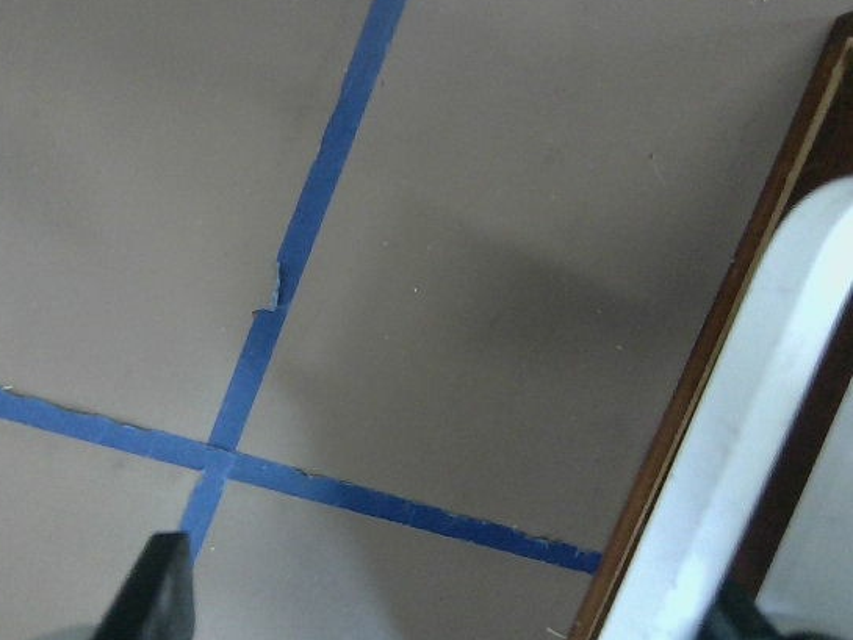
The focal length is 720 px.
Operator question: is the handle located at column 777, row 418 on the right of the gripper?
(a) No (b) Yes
b
